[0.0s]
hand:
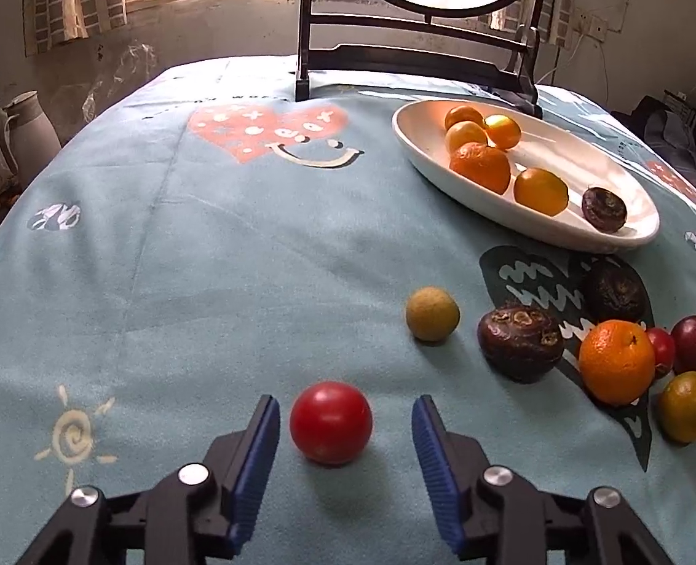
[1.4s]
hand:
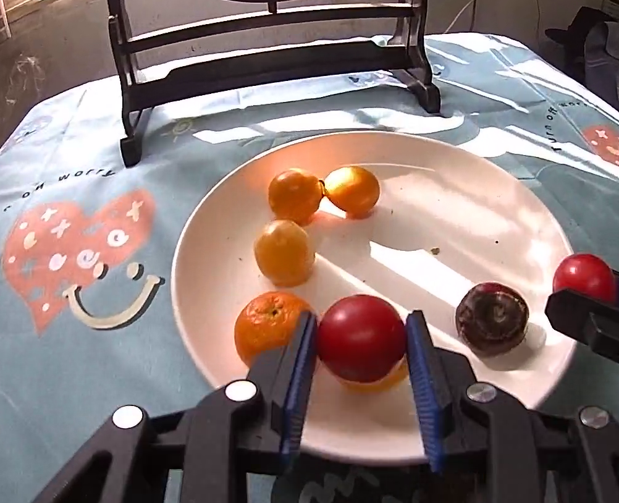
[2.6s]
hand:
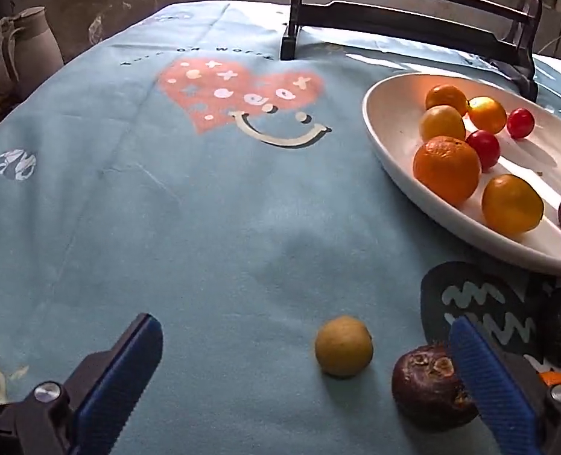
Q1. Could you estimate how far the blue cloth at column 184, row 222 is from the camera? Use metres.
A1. 0.211

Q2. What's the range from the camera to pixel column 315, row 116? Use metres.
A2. 0.307

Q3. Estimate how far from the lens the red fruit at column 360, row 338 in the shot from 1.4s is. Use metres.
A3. 0.114

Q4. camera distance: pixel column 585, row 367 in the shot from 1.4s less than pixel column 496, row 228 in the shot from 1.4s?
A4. yep

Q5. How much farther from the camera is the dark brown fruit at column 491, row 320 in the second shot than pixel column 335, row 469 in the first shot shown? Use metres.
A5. 0.061

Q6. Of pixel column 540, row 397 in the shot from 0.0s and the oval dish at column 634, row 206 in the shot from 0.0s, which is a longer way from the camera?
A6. oval dish at column 634, row 206 in the shot from 0.0s

